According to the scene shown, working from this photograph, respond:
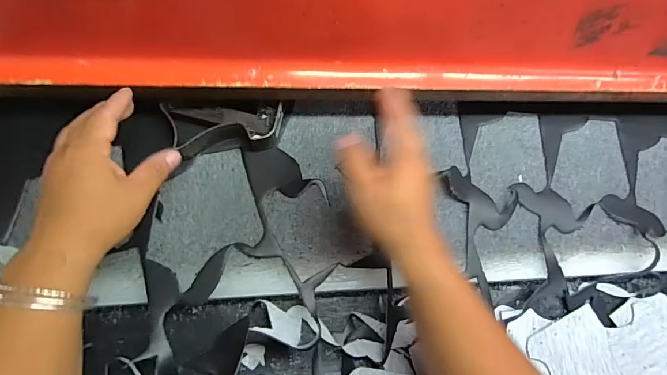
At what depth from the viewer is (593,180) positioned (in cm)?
48.0

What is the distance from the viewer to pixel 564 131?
1.633 ft

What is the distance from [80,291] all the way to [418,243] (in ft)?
0.846

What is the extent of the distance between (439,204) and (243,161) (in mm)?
226

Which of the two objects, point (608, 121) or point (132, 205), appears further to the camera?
point (608, 121)

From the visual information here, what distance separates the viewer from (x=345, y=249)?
1.414ft

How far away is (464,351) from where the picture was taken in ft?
1.065

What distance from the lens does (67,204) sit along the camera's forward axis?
0.315 metres

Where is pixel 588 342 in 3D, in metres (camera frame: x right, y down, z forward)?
(0.302, 0.184, 0.439)

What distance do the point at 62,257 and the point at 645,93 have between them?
23.85 inches

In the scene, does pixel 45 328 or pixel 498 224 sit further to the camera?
pixel 498 224

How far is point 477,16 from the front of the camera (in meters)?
0.355

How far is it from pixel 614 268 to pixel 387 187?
33.5 cm

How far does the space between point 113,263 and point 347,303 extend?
238mm

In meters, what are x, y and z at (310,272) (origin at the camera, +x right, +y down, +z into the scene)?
(-0.022, 0.090, 0.419)

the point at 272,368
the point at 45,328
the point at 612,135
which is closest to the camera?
the point at 45,328

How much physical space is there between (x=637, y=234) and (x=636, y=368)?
159 millimetres

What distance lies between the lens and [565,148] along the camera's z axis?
491mm

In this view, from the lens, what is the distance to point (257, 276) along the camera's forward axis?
417mm

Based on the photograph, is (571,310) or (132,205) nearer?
(132,205)

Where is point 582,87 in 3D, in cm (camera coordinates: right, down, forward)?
(28.8, -11.6, 44.1)

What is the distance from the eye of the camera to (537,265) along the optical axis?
1.440 ft

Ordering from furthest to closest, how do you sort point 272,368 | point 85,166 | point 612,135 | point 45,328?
point 612,135
point 272,368
point 85,166
point 45,328
